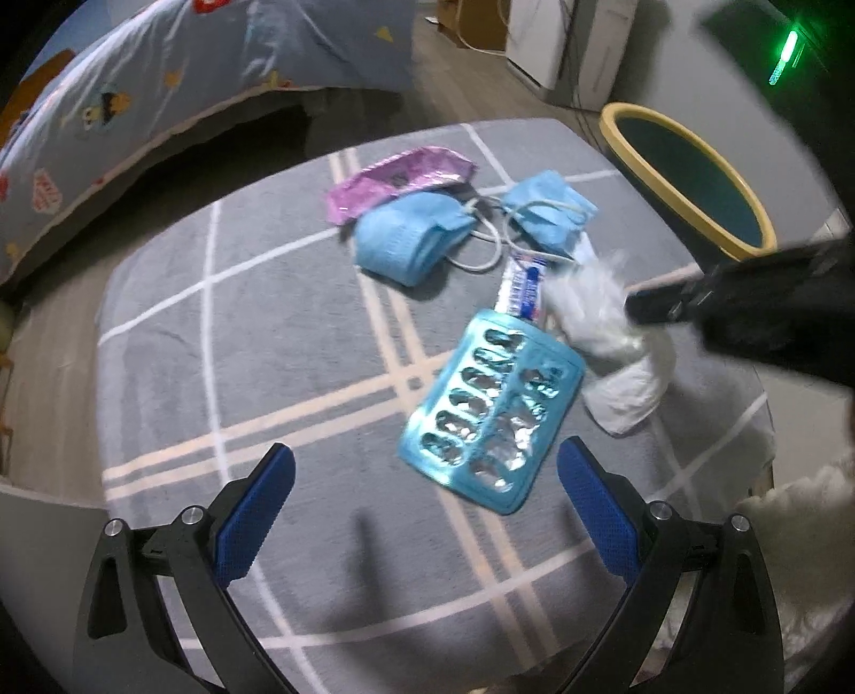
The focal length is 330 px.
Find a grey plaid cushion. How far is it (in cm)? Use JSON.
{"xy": [225, 331], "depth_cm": 19.1}
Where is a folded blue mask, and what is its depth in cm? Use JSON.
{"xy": [409, 243], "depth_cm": 18.2}
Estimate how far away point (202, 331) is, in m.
0.19
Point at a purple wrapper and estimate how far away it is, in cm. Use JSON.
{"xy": [398, 179], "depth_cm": 21.5}
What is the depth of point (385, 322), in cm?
19.4
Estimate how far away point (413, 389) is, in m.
0.18
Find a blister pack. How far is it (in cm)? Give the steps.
Location: (492, 417)
Edges: (435, 380), (555, 438)
Size in the image = sqrt((555 - 435)^2 + (438 - 380)^2) = 133 px
Physical size: about 7.1 cm
Depth = focal length * physical size / size in the image = 330 * 7.1 / 133 = 17.6 cm
